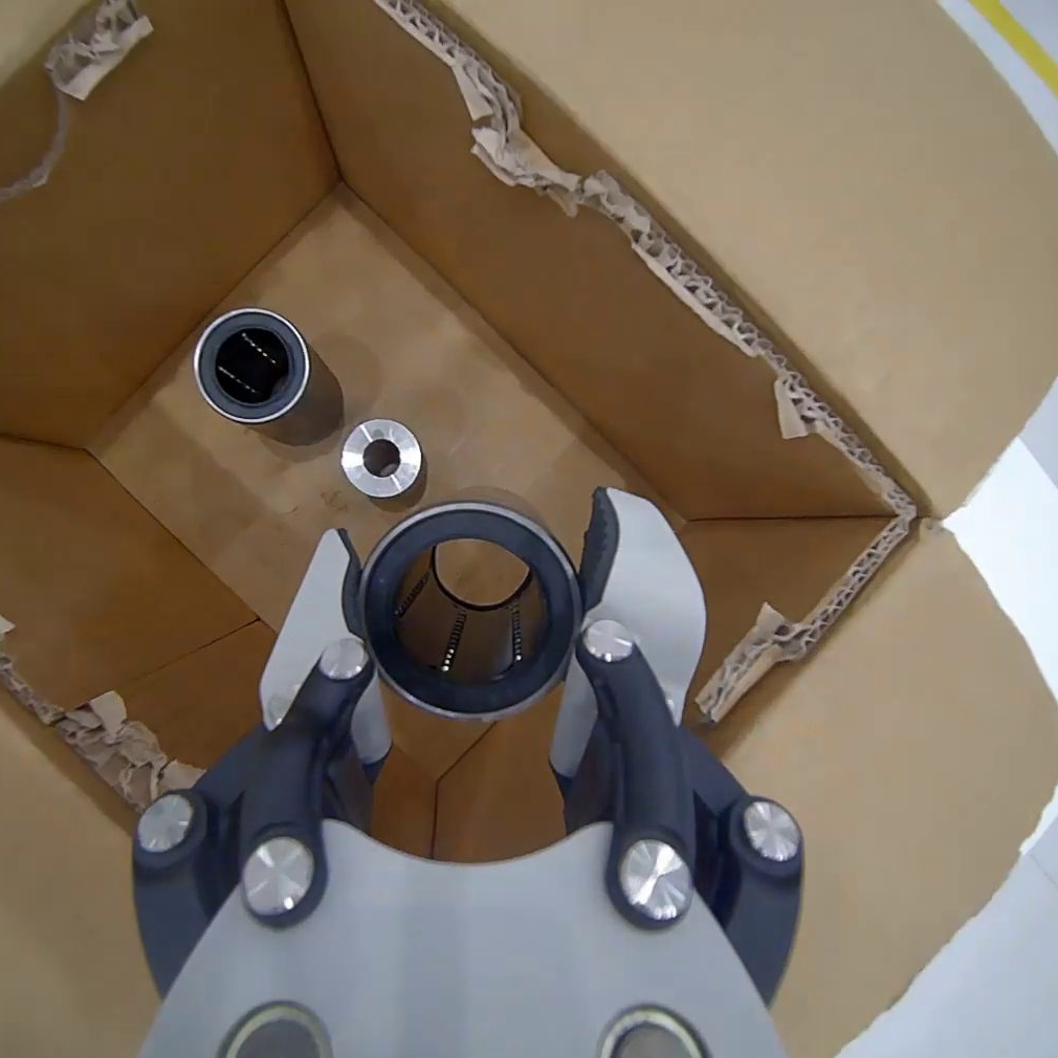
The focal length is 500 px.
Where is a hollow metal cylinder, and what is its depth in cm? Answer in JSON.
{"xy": [257, 370], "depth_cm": 24.2}
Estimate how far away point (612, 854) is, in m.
0.06
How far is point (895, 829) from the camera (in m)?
0.15
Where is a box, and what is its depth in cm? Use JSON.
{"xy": [769, 270], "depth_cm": 13.7}
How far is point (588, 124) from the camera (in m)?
0.14
